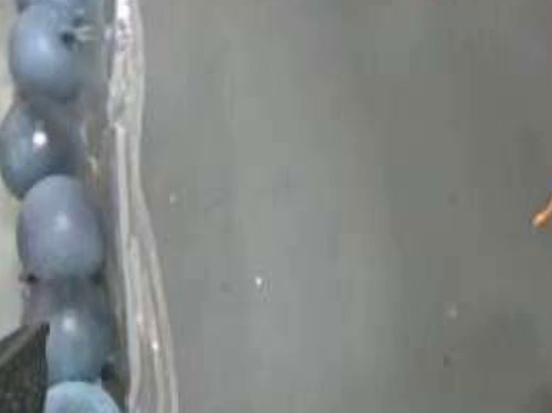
[request] what depth is the point at (x=207, y=211) at
[reply] 174 mm
[request] Camera distance of the point at (x=402, y=46)?
[reply] 201 mm
[request] Which lies at a shorter distance from the camera: the point at (x=448, y=291) or the point at (x=372, y=32)?
[reply] the point at (x=448, y=291)
[request] between the point at (x=33, y=342) and the point at (x=234, y=54) which is further from camera
[reply] the point at (x=234, y=54)
[request] I'd like the distance from the camera to the point at (x=144, y=67).
[reply] 202 mm
